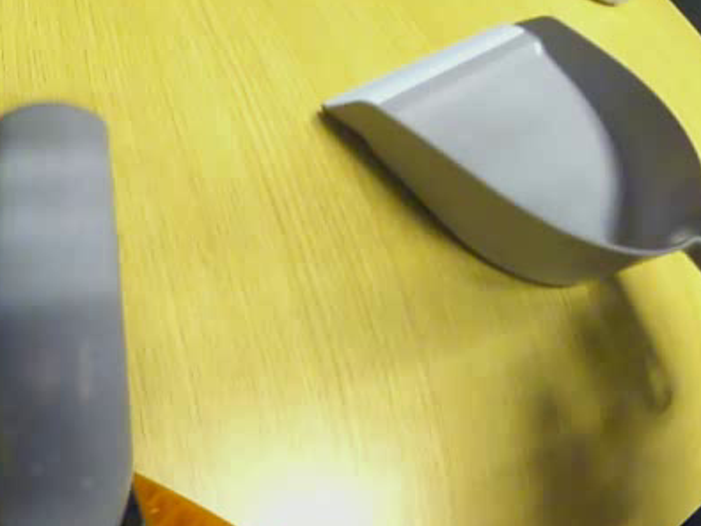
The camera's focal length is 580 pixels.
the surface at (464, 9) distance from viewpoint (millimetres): 341
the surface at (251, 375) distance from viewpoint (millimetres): 184
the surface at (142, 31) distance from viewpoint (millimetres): 227
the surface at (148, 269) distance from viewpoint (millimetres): 184
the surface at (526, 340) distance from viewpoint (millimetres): 240
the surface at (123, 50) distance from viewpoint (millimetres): 217
